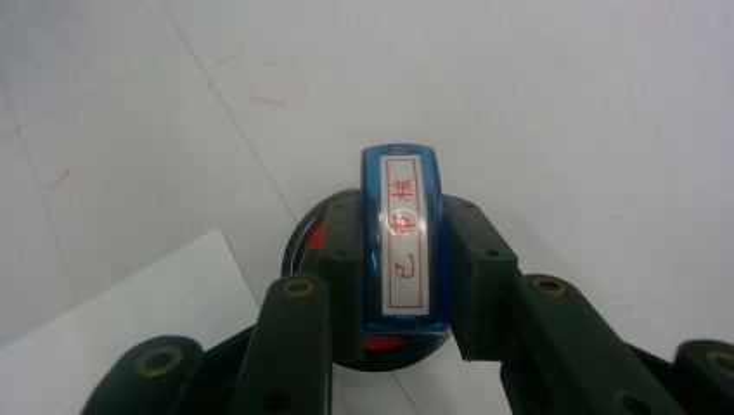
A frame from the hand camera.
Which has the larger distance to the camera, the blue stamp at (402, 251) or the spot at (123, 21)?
the spot at (123, 21)
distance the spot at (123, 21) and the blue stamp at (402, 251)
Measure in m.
The distance is about 0.221 meters.
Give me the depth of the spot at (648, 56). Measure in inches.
7.3 inches.
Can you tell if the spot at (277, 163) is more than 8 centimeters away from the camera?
Yes
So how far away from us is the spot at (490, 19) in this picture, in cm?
I'd say 19.9 centimeters.
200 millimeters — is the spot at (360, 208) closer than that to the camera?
Yes
